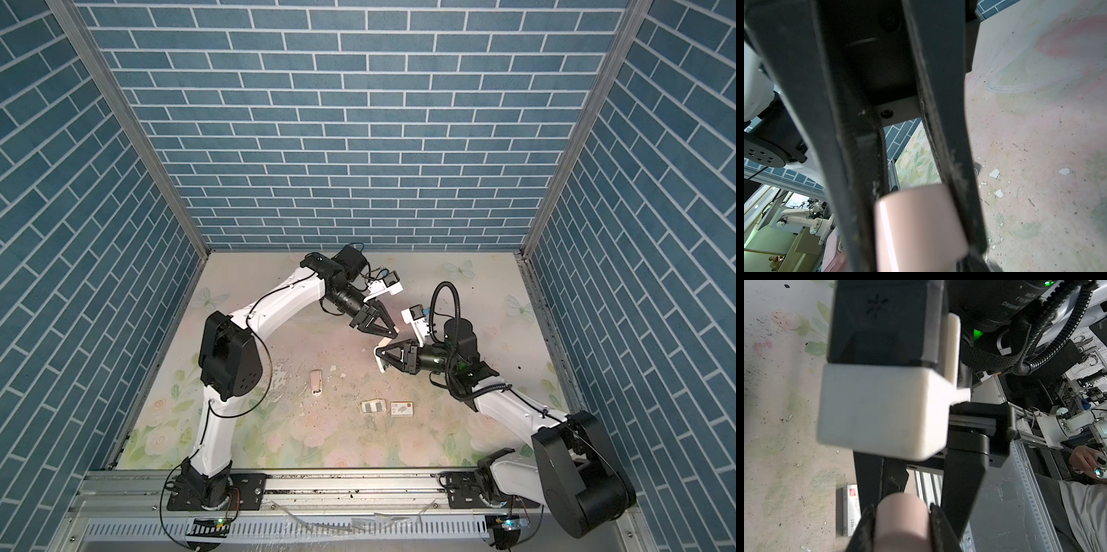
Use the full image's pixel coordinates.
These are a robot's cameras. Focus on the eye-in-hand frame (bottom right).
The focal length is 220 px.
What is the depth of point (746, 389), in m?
0.271
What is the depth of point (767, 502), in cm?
23.9
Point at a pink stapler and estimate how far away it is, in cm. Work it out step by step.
Pixel: (901, 524)
Edge pixels: (874, 529), (929, 529)
Size in pixels = 929 − 874 = 55 px
Physical size ≈ 1.9 cm
Depth = focal length × physical size / size in pixels = 220 × 1.9 / 55 = 7.6 cm
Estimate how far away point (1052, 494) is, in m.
0.971
